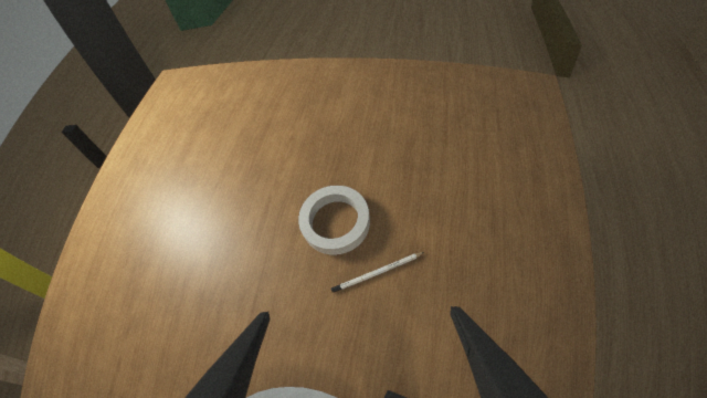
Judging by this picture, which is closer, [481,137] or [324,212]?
[324,212]

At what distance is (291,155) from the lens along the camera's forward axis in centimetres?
62.2

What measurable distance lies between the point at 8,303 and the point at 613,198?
142.00 inches

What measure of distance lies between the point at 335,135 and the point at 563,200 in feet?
1.390

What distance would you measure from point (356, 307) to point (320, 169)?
248 mm

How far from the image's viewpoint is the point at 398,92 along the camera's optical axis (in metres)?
0.670

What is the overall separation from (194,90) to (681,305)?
6.551 feet

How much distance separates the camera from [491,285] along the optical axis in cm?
45.6

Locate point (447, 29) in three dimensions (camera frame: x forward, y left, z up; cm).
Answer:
(202.6, -62.2, 111.6)

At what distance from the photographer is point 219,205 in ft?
1.928

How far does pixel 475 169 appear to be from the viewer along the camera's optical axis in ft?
1.823

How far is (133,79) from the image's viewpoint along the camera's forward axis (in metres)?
1.562

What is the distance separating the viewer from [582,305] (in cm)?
41.5

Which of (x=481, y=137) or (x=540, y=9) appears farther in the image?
(x=540, y=9)

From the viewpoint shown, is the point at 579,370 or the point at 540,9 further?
the point at 540,9

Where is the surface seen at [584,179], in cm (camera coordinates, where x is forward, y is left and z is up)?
(135.9, -108.0, 9.0)

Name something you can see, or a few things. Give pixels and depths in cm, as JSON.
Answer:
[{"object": "pencil", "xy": [376, 272], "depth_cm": 48.4}]

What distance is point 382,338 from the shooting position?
0.441m
